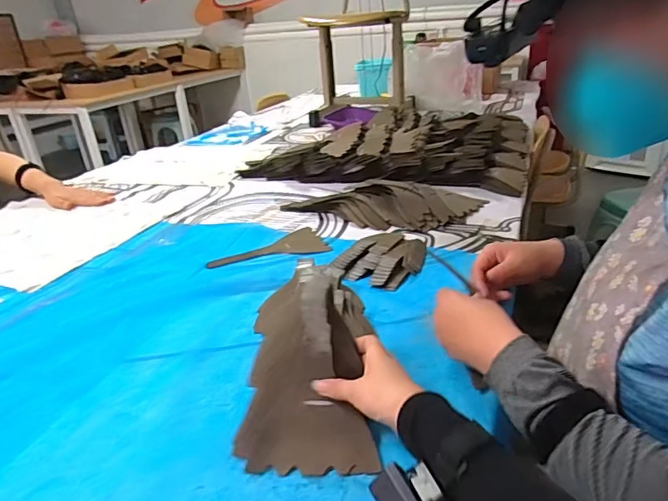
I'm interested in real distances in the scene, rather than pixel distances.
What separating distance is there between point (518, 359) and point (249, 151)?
1202mm

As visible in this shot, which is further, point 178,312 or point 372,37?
point 372,37

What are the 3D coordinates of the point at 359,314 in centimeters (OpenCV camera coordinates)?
(3.5, 8.5, 65.4)

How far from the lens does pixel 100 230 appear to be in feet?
3.43

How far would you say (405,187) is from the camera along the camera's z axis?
0.95 meters

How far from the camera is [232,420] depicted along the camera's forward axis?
530 millimetres

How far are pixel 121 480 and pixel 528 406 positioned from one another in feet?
1.26

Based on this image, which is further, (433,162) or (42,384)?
(433,162)

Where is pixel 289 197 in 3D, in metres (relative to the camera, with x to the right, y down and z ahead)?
(-0.098, -0.117, 1.093)

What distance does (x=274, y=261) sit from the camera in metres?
0.83

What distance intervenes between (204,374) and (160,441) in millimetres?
100

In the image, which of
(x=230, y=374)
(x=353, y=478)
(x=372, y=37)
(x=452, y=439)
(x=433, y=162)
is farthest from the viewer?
(x=372, y=37)

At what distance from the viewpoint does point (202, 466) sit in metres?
0.48

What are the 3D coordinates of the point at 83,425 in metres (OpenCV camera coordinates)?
(-0.269, 0.189, 0.541)

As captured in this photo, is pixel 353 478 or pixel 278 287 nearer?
pixel 353 478

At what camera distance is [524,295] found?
1096 mm

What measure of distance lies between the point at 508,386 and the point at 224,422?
0.971 ft

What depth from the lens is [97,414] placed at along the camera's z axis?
557 millimetres

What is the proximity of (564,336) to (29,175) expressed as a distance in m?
1.23

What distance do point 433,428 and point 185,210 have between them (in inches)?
34.36

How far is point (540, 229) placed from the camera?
203.7 centimetres

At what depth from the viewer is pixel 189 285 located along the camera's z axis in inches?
31.87

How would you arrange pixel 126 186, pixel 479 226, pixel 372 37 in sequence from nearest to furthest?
pixel 479 226
pixel 126 186
pixel 372 37
